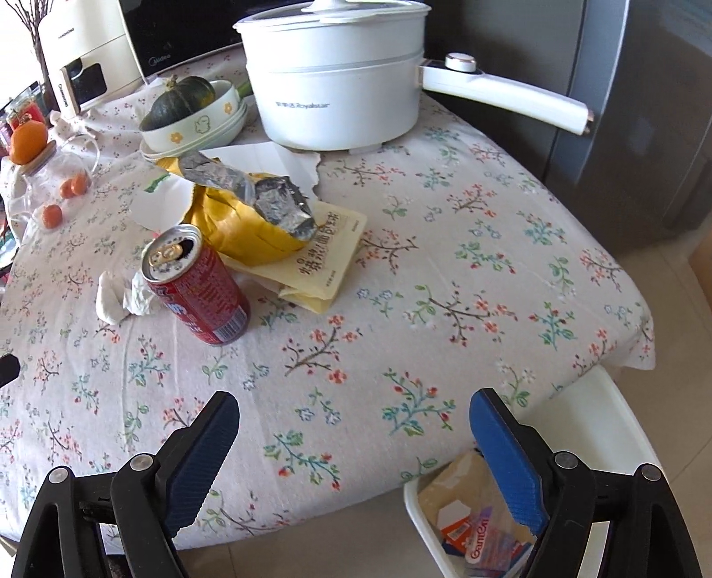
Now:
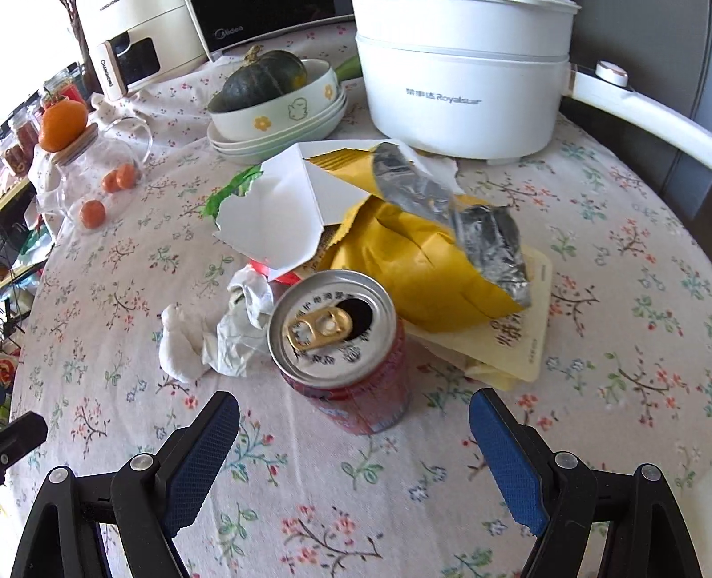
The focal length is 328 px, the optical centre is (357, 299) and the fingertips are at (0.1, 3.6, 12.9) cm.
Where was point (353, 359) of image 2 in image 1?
[178, 268]
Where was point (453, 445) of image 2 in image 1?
[275, 350]
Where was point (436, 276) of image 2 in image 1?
[242, 226]
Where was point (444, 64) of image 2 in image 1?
[300, 79]
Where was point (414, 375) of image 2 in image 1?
[255, 304]
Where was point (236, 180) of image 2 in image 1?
[154, 182]
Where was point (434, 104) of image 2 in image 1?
[296, 111]
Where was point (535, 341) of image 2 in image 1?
[334, 272]
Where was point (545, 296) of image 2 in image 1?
[353, 241]
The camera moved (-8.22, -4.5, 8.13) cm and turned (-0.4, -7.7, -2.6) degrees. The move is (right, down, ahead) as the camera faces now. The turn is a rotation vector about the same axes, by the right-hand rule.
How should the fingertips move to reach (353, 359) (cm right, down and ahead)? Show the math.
Match in image 1: (178, 268)
Lens distortion: too large to triangulate
Depth by eye ≈ 10.9 cm
Right of the camera = (x − centre x) × depth ÷ focal length = (353 − 357) × 10.9 ÷ 328 = -0.1 cm
Down from the camera = (y − centre y) × depth ÷ focal length = (359 − 299) × 10.9 ÷ 328 = 2.0 cm
From the fingertips = (right, down, depth) − fingertips = (-0.1, 2.0, 10.9) − (0.1, 3.6, 12.9) = (-0.2, -1.6, -2.0) cm
Between the fingers? no
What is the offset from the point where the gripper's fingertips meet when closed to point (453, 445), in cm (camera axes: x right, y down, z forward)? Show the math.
Match in image 1: (275, 350)
Lens distortion: too large to triangulate
Depth by eye ≈ 16.0 cm
Right of the camera ≈ 5.2 cm
Down from the camera ≈ 7.9 cm
From the fingertips = (right, down, depth) − fingertips = (5.2, 7.9, 16.0) − (0.1, 3.6, 12.9) = (5.1, 4.3, 3.1) cm
Between the fingers? no
